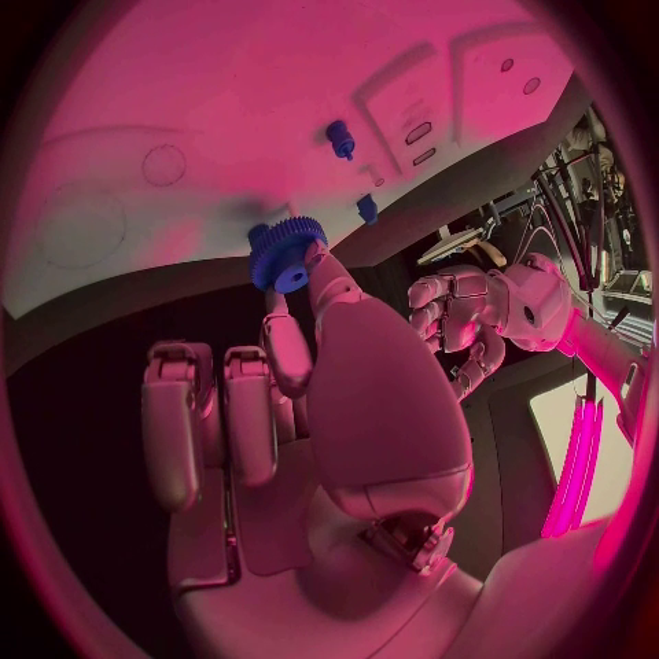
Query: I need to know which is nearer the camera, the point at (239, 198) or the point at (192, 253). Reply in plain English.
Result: The point at (239, 198) sits closer.
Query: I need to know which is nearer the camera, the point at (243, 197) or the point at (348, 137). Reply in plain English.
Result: The point at (348, 137) sits closer.
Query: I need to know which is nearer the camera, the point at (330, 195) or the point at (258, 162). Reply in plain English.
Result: The point at (258, 162) sits closer.
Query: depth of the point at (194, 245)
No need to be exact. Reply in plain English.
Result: That's 0.13m.
